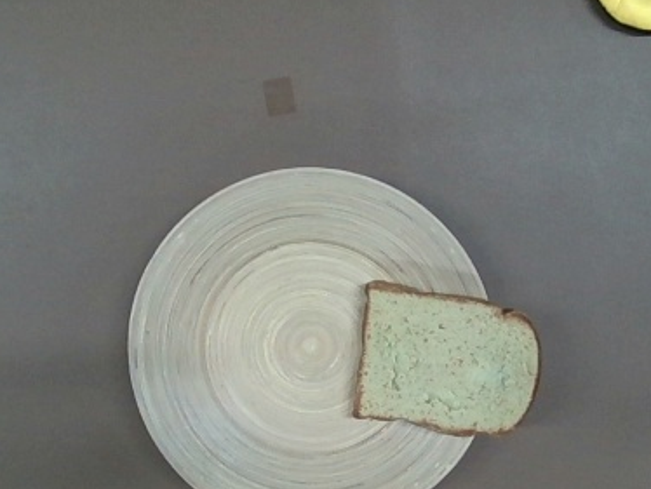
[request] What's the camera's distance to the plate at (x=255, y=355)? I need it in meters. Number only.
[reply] 0.576
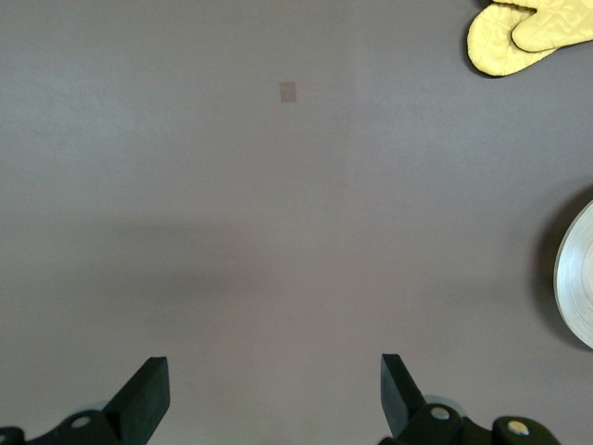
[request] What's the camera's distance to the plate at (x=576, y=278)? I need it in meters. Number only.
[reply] 0.554
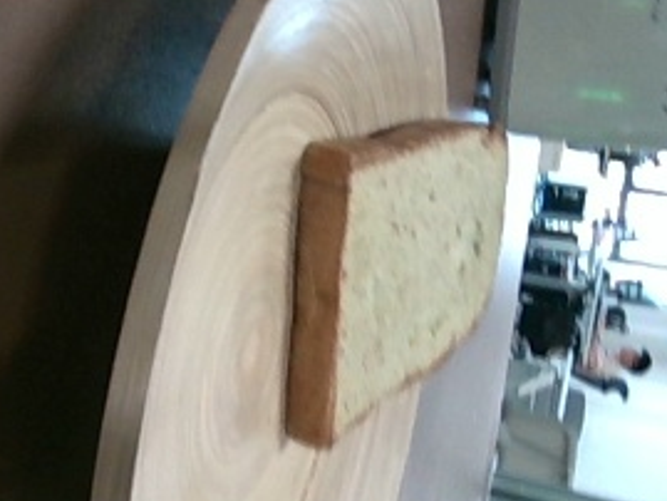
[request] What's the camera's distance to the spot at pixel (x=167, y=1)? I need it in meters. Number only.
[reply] 0.255
